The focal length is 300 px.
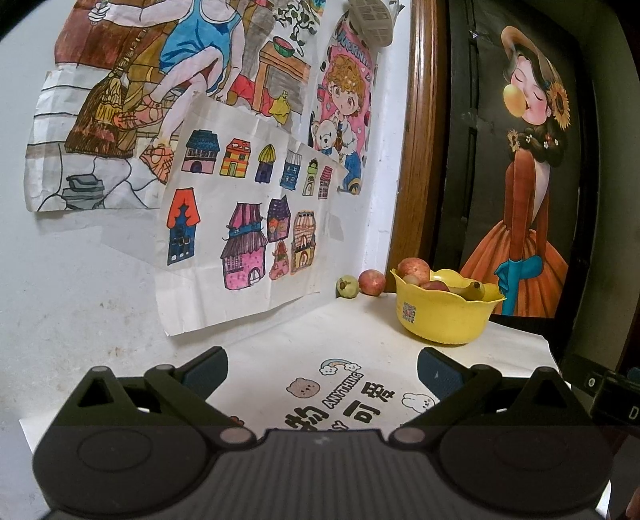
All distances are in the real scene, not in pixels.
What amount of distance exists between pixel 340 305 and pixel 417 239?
27.5 centimetres

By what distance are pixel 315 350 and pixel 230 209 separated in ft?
0.726

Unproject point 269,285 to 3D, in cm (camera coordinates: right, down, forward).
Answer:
(-7.5, 1.1, 42.4)

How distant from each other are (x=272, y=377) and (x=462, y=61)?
1.127 m

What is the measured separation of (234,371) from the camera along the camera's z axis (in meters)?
0.323

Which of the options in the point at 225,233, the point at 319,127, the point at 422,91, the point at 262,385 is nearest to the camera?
the point at 262,385

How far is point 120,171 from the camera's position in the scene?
0.677 feet

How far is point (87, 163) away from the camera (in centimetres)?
17.4

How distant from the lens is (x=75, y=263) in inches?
7.37

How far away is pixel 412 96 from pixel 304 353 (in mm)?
685

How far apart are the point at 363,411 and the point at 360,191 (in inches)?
20.50

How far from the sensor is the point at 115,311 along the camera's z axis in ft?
0.763

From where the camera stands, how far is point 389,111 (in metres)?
0.689

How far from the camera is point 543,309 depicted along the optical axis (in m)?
0.990

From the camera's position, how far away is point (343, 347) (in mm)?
430

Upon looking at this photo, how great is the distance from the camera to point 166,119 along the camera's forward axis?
0.750 ft

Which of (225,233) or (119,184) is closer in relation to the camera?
(119,184)

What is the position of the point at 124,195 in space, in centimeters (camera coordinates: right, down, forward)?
(-17.9, -7.4, 21.8)

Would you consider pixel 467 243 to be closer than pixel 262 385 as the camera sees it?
No

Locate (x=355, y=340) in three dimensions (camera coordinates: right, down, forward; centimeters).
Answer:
(5.3, 9.9, 45.6)

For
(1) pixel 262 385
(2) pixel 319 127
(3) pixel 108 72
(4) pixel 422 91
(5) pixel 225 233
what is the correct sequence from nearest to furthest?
(3) pixel 108 72 → (1) pixel 262 385 → (5) pixel 225 233 → (2) pixel 319 127 → (4) pixel 422 91

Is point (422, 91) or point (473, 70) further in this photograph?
point (473, 70)

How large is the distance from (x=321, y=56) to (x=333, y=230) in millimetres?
343
